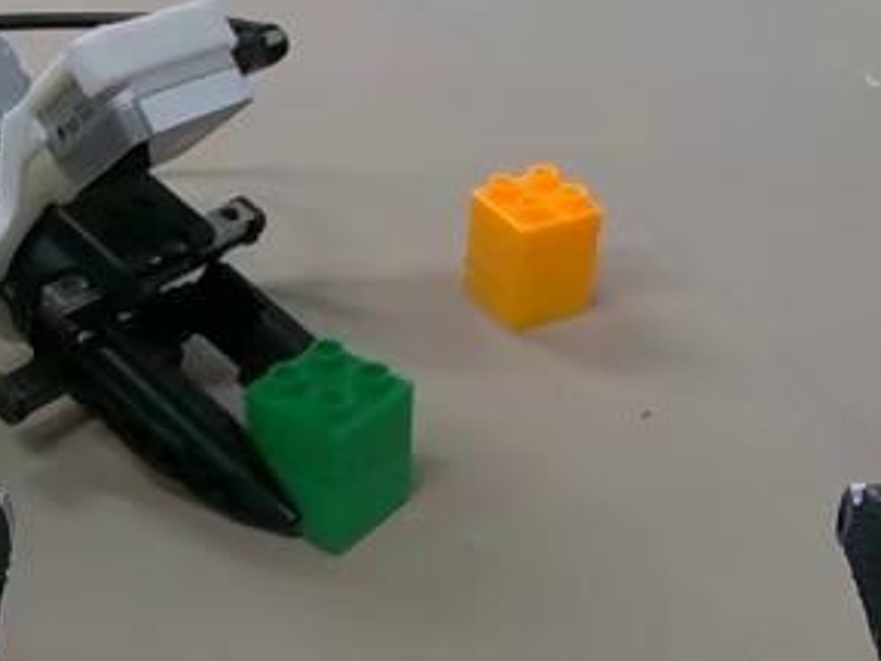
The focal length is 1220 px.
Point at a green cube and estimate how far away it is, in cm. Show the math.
Location: (331, 445)
Endpoints: (301, 356), (388, 514)
Size in pixels = √((388 − 301)² + (514 − 356)²) = 180 px
Actual size ≈ 4.6 cm
Depth = focal length × actual size ÷ size in pixels = 1220 × 4.6 ÷ 180 = 31.2 cm
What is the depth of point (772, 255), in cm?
42.7
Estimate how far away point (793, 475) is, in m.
0.331
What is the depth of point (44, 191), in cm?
31.6
